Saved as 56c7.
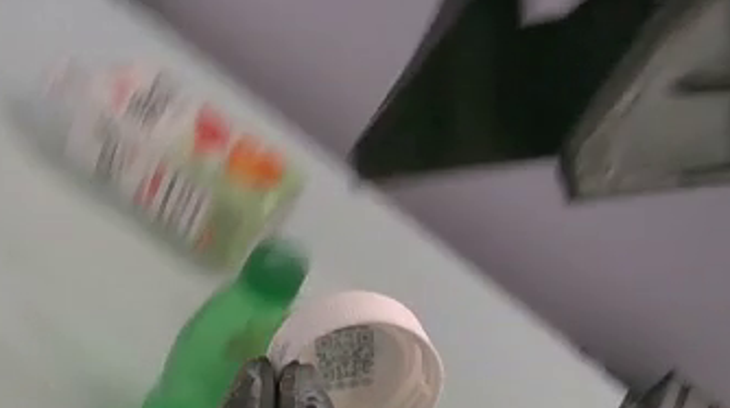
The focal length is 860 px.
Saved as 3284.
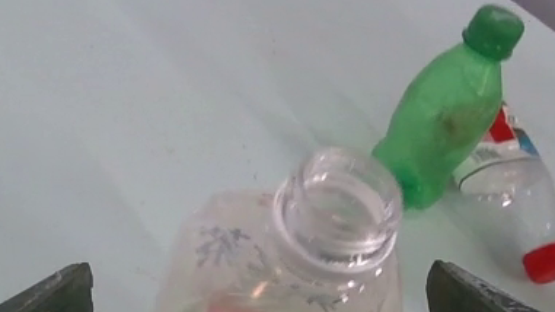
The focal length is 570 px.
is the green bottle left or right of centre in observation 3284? right
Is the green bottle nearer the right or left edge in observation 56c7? left
